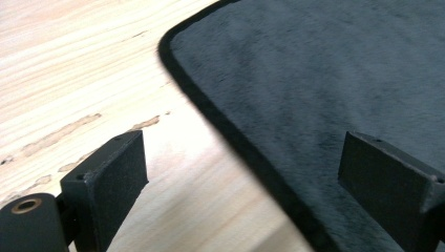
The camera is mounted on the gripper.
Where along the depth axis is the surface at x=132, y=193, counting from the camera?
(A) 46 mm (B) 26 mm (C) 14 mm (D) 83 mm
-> (D) 83 mm
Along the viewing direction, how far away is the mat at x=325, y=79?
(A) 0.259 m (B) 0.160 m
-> (B) 0.160 m
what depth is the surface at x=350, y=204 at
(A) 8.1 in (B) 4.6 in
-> (B) 4.6 in
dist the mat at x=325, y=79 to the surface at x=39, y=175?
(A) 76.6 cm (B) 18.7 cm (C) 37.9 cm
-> (B) 18.7 cm
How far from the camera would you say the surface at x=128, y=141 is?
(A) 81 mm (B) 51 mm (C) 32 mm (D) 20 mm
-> (A) 81 mm
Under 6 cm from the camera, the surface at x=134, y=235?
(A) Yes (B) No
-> (B) No
